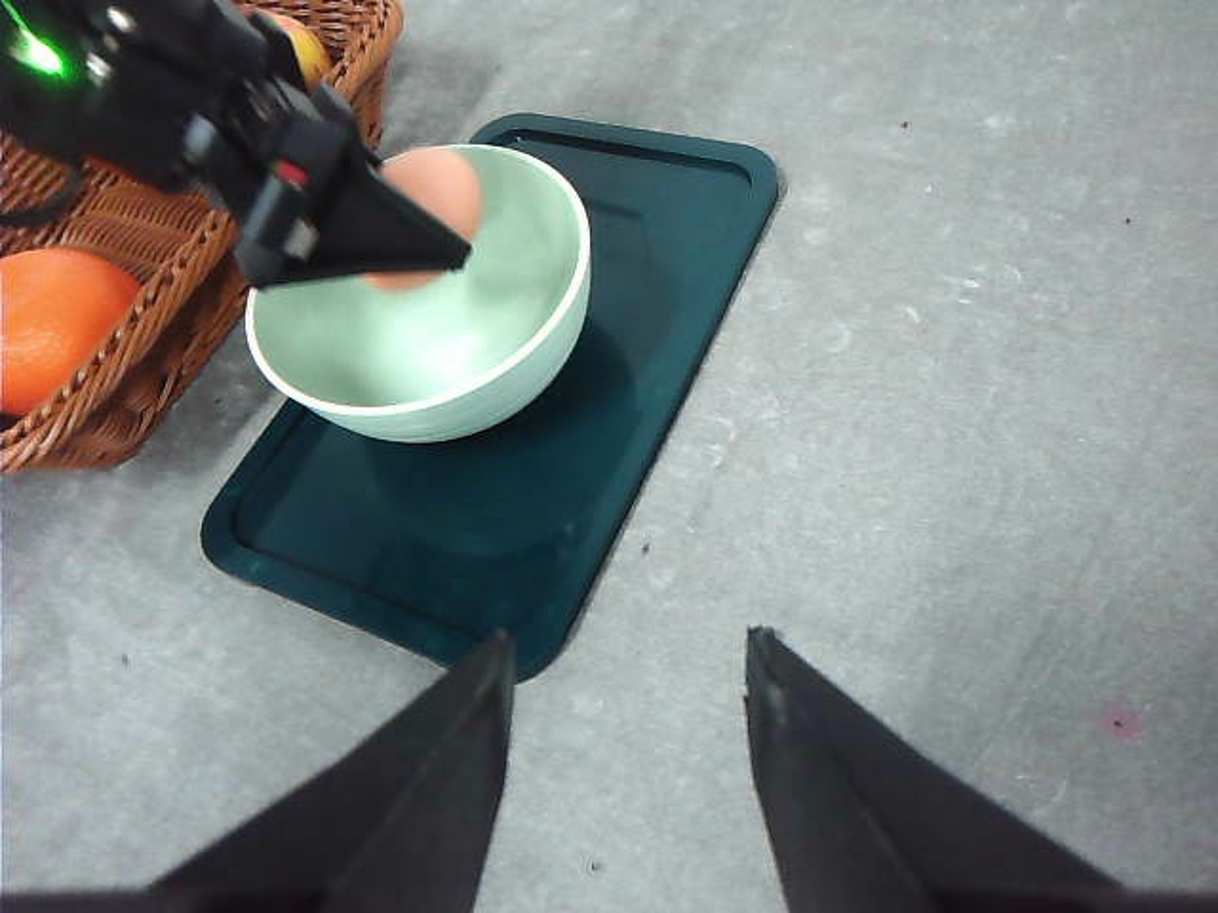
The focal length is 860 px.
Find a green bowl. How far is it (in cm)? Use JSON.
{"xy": [442, 360], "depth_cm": 36.2}
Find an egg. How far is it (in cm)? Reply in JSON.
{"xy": [432, 175], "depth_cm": 33.1}
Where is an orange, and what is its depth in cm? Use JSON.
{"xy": [65, 295], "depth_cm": 35.0}
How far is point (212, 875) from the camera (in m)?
0.07
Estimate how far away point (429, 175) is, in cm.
33.1
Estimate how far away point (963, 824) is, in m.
0.07
